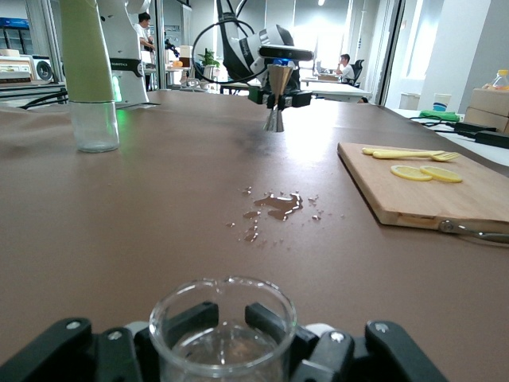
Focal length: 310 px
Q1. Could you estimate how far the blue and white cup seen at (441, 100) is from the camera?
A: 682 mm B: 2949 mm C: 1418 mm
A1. C

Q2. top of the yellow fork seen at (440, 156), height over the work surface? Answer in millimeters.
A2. 27 mm

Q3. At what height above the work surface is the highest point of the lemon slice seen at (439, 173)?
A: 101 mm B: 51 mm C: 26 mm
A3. C

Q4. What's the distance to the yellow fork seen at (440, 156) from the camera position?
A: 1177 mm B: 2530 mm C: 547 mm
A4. C

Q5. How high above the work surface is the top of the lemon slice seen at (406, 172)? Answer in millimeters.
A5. 23 mm

